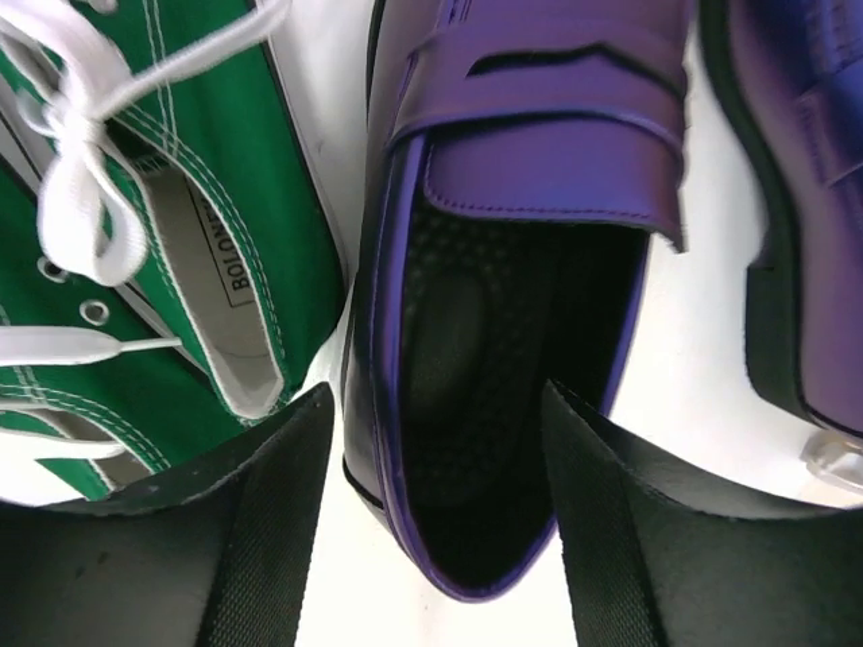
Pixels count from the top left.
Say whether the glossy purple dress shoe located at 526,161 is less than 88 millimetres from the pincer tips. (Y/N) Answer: Y
